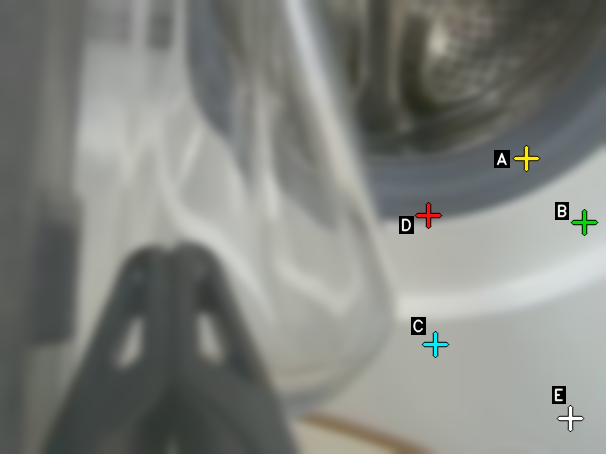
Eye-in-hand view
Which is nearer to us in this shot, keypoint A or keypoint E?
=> Keypoint A
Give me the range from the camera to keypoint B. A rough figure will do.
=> 55 centimeters
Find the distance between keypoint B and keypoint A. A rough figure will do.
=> 6 centimeters
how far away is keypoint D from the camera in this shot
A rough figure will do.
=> 56 centimeters
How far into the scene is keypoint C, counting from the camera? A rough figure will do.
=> 59 centimeters
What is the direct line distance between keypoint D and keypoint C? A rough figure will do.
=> 10 centimeters
